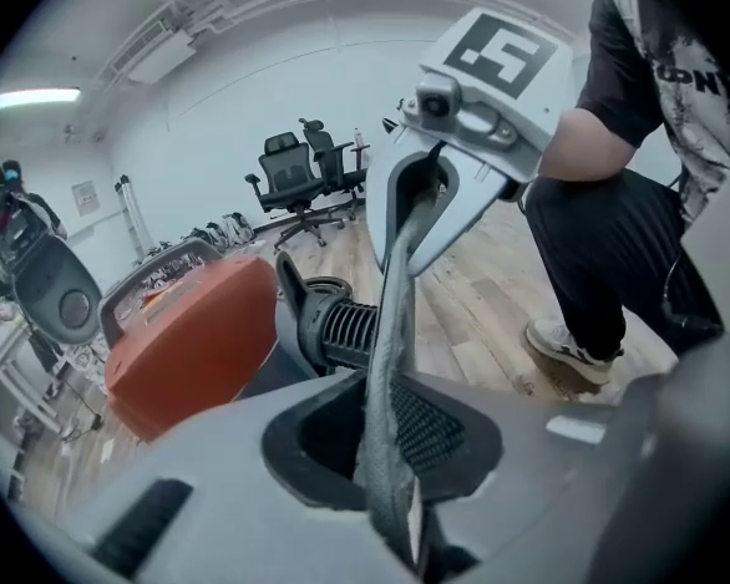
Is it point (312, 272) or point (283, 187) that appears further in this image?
point (283, 187)

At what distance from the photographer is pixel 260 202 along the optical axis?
46.05 inches

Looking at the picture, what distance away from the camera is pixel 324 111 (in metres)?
1.633

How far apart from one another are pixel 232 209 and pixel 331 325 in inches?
116.03

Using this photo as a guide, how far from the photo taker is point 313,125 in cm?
155.8

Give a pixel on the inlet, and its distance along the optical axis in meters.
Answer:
(340, 330), 0.128 meters

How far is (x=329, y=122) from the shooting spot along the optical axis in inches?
67.68

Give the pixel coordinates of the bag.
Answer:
[395,328]

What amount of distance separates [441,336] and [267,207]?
1415 mm

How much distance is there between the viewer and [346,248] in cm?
123.4

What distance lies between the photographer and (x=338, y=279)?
2.722 feet

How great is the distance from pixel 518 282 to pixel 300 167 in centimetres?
192.1

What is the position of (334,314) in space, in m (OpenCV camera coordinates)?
(-0.022, 0.017, 0.137)

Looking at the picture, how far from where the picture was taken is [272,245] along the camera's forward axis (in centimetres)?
169.3

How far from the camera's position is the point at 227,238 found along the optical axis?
7.155 ft

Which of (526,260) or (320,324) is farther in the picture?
(526,260)

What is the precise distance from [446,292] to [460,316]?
0.137m

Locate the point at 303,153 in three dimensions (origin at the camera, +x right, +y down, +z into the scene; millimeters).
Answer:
(-614, -1350, 1531)

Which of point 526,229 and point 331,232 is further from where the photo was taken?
point 331,232
